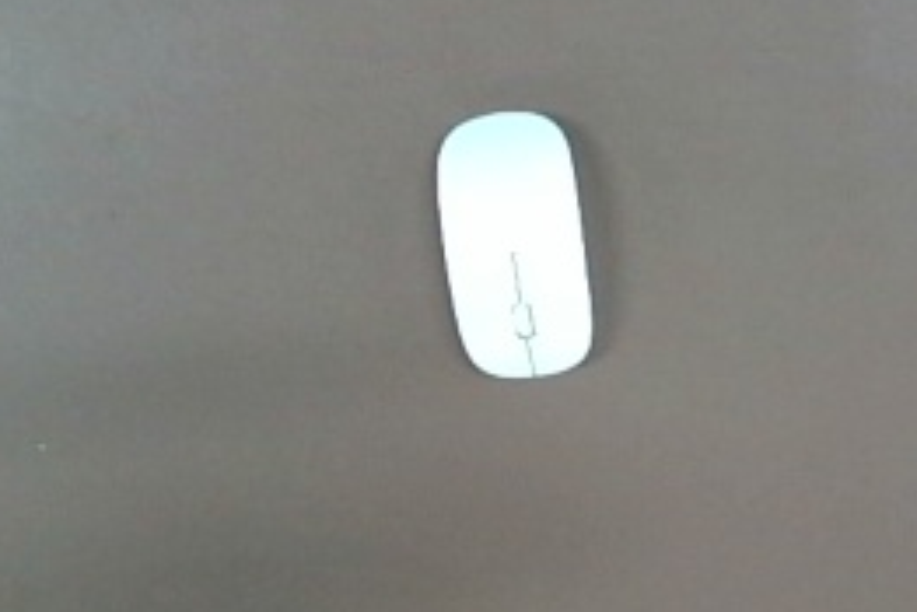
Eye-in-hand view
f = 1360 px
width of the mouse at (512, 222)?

Somewhere near 5.7 cm.

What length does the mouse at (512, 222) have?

It's about 11.1 cm long.

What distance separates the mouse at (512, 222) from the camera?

It's about 56.2 cm away.

